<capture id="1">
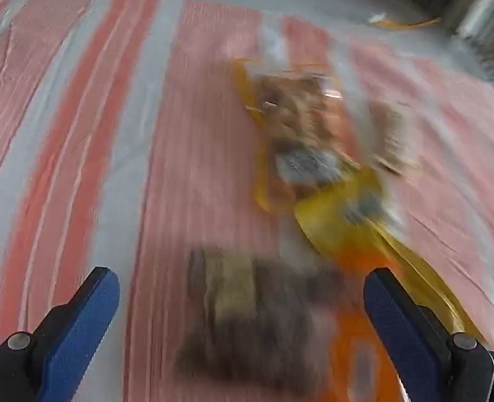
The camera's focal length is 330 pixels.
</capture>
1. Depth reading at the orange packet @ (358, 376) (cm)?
About 14.9 cm
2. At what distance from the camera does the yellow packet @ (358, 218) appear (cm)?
About 19.9 cm
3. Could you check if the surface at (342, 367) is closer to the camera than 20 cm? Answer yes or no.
Yes
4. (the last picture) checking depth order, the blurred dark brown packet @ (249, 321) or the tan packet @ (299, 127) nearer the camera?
The blurred dark brown packet
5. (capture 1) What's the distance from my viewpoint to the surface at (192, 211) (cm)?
About 19.8 cm
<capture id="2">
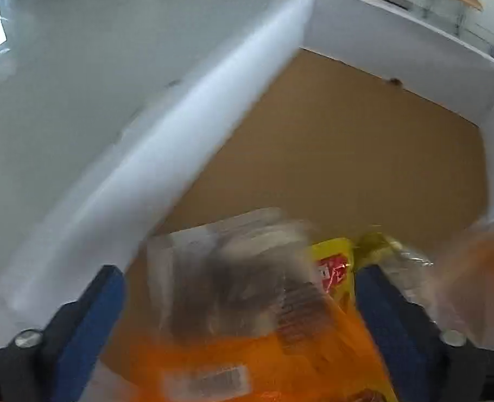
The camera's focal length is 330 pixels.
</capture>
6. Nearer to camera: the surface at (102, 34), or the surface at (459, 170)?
The surface at (459, 170)
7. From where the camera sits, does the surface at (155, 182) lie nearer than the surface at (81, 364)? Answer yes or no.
No
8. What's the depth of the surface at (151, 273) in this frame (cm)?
About 23.3 cm
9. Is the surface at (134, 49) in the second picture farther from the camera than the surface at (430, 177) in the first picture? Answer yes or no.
Yes
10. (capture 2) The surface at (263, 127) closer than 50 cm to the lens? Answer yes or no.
Yes
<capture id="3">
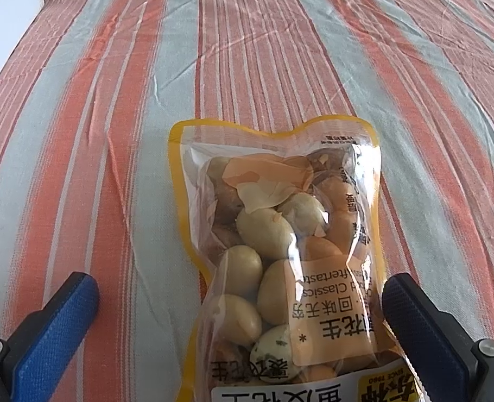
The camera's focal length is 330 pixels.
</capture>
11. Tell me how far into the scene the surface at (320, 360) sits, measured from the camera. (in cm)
About 7.9 cm
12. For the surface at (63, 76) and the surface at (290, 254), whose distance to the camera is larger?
The surface at (63, 76)
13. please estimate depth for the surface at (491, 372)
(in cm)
About 5.2 cm
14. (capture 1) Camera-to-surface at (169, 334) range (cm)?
About 16.1 cm
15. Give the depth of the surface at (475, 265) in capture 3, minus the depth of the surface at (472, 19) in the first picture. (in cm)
-147.2 cm
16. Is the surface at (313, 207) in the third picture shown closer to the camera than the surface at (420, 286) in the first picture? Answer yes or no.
Yes
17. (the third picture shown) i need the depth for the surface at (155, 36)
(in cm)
About 20.0 cm
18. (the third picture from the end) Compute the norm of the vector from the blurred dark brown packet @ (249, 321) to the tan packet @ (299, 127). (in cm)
About 12.9 cm
